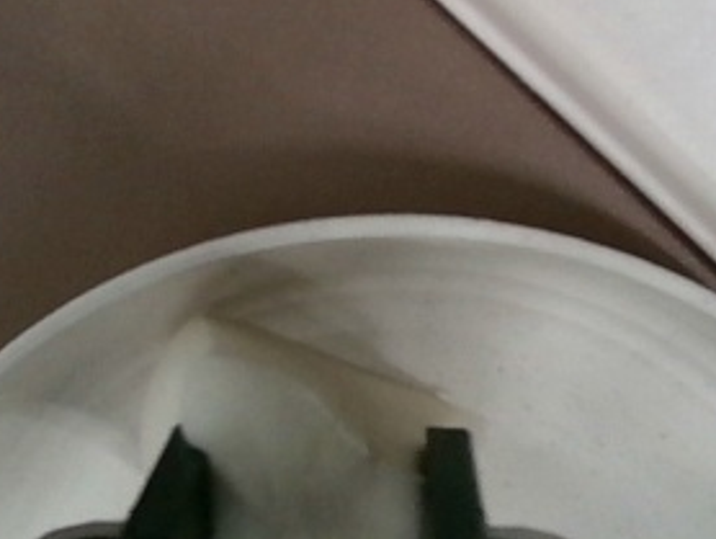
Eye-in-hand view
The real-world distance between the spot at column 549, row 158 and the bun @ column 284, row 535 is approximately seven centimetres.
Of the two, the spot at column 629, row 426 and the spot at column 266, row 460, the one nearest the camera is the spot at column 266, row 460.
The camera sees the bun @ column 284, row 535 at a depth of fifteen centimetres.
